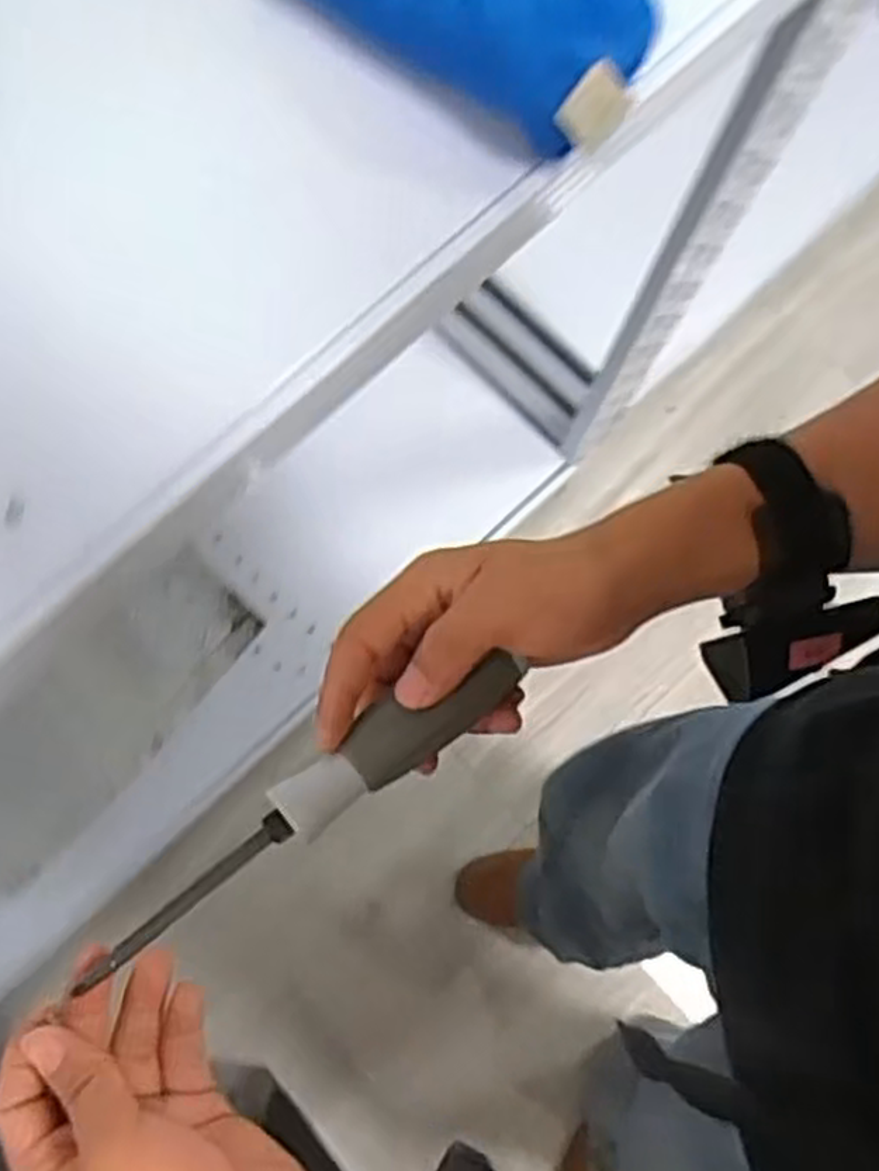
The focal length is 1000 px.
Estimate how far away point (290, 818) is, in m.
0.357
